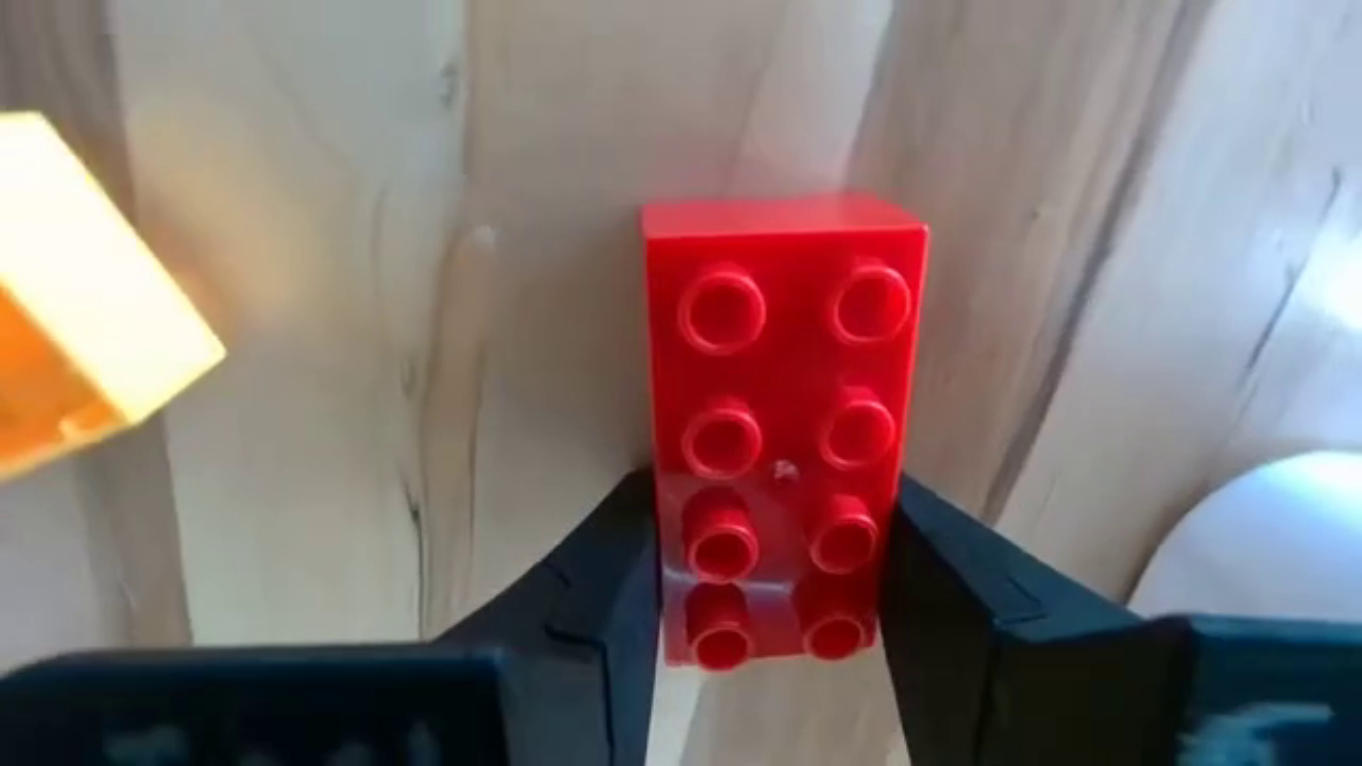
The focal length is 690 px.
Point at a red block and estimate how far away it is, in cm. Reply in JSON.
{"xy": [782, 277], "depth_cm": 7.6}
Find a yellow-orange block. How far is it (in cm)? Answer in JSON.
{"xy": [107, 337], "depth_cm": 7.2}
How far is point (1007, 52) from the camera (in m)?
0.084
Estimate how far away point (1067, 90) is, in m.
0.087
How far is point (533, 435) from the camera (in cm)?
10.1
